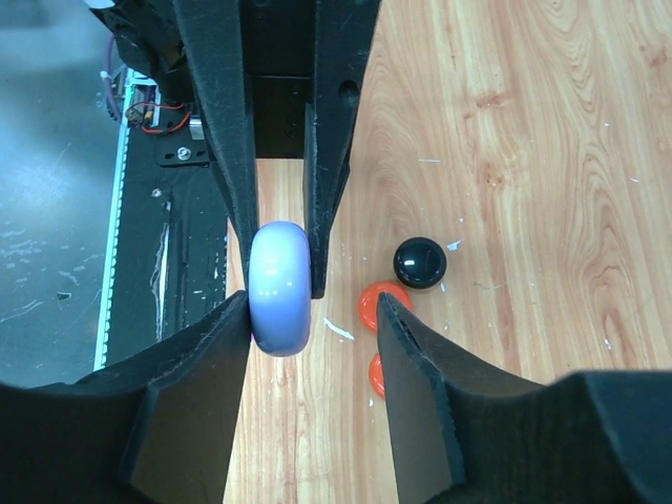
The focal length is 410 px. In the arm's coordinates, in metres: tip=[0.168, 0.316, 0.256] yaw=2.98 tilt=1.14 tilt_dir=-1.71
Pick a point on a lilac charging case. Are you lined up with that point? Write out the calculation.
Lilac charging case: pixel (278, 284)
Going straight down, the gripper lands at: (315, 303)
Error right in the image ≈ -0.011 m
Error up in the image ≈ 0.003 m
Image right, in the arm's axes = (cos(yaw), sin(yaw)) = (cos(2.98), sin(2.98)) = (-0.987, 0.161)
Image up, in the arm's axes = (-sin(yaw), cos(yaw)) = (-0.161, -0.987)
Move = error right × image right + error up × image up = -0.011 × (-0.987, 0.161) + 0.003 × (-0.161, -0.987) = (0.010, -0.005) m
Goal = tip + move = (0.168, 0.316) + (0.010, -0.005) = (0.178, 0.311) m
Length of the move = √(0.010² + (-0.005)²) = 0.011 m
Lined up (within 0.02 m)? 0.011 < 0.02, so yes
